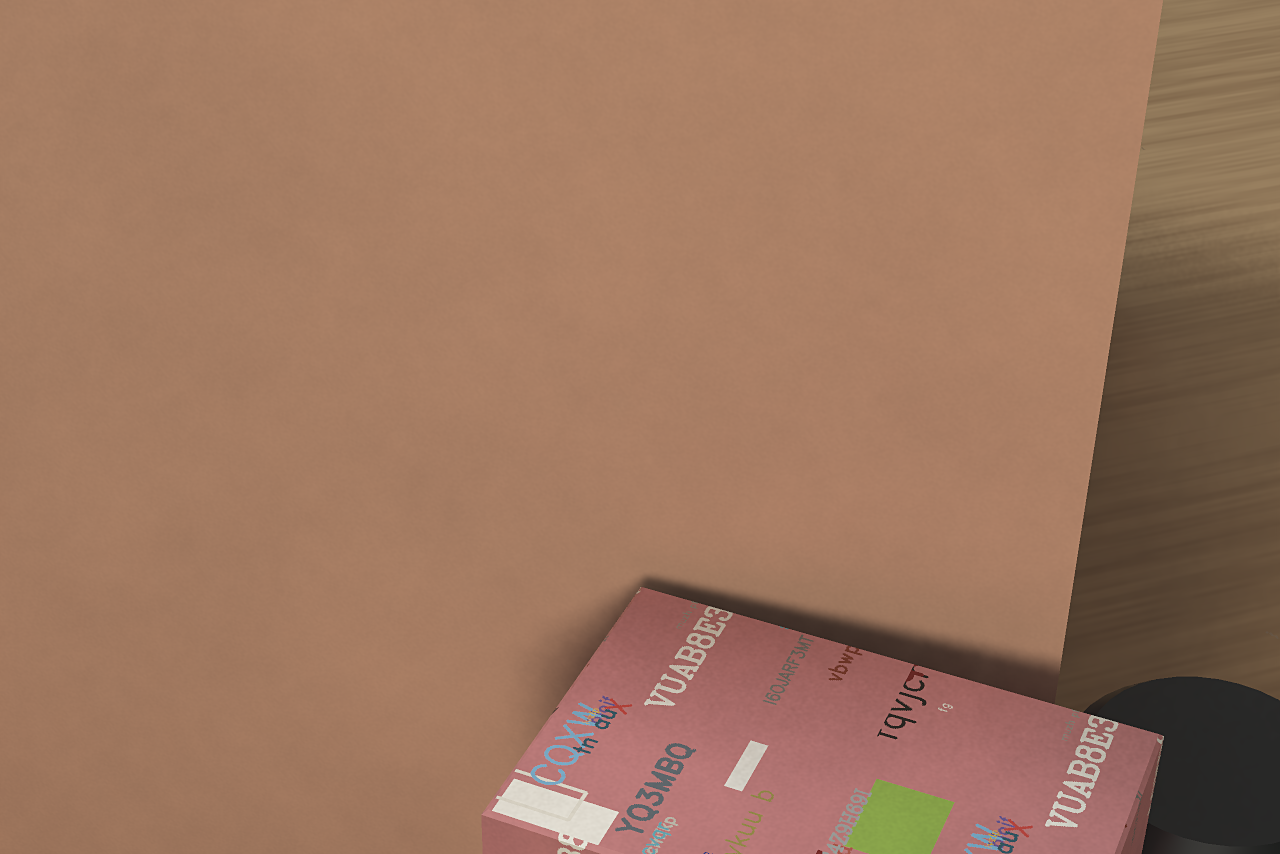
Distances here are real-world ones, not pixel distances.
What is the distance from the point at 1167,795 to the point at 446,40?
184 millimetres

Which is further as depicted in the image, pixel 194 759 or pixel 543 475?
pixel 194 759

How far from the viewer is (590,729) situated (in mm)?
384

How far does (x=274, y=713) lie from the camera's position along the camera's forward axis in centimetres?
46.6

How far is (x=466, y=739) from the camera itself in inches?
17.97

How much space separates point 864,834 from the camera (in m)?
0.365

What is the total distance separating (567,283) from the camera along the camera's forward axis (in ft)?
1.280

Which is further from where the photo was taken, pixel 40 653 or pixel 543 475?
pixel 40 653

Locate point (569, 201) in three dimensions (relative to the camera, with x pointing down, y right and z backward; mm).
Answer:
(-37, -12, -381)

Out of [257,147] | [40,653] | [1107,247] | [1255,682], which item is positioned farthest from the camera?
[1255,682]

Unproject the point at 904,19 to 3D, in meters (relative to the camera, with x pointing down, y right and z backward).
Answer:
(-0.062, 0.040, -0.348)

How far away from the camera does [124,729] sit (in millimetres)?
479

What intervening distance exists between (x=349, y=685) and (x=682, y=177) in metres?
0.139

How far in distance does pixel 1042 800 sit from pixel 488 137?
0.140 metres

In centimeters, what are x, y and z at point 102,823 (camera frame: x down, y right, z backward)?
(8.6, -11.6, -49.8)

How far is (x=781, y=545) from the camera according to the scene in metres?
0.410

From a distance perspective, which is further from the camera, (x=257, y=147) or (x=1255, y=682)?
(x=1255, y=682)

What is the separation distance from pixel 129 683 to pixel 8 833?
6.2 centimetres

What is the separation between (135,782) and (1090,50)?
0.261m

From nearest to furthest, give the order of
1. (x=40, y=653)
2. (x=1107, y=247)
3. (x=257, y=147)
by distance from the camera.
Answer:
(x=1107, y=247) → (x=257, y=147) → (x=40, y=653)

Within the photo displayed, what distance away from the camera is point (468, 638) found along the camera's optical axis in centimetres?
44.1

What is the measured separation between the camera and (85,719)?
0.481m

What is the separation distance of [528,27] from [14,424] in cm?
14.1
